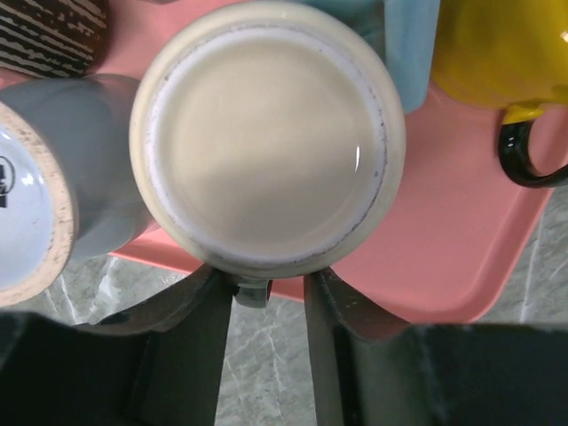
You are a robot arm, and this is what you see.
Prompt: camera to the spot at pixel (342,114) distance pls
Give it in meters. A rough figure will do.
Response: It's roughly 0.10 m from the lens.

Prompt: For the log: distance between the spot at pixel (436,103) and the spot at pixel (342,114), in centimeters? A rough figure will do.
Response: Straight line: 10 cm.

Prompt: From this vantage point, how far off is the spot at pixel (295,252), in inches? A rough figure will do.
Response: Roughly 4 in from the viewpoint.

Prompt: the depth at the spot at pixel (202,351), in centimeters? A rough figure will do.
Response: Maybe 9 cm.

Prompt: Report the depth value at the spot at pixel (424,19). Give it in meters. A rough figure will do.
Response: 0.10 m, roughly.

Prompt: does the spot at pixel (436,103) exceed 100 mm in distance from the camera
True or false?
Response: True.

